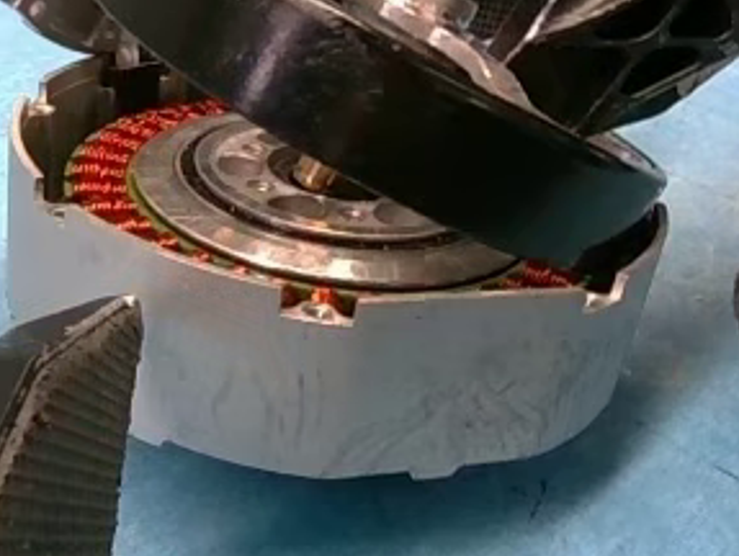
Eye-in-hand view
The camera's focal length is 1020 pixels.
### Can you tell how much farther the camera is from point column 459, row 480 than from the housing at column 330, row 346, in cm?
Around 2.6 cm deeper.

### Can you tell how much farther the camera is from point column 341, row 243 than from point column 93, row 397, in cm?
Around 2.9 cm deeper.

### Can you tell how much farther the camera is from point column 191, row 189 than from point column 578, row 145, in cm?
Around 2.2 cm deeper.

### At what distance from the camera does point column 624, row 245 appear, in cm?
Its depth is about 13.0 cm.

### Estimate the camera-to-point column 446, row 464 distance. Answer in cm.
It's 12.4 cm away.

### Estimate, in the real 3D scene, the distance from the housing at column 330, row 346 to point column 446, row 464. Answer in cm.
About 2.3 cm.

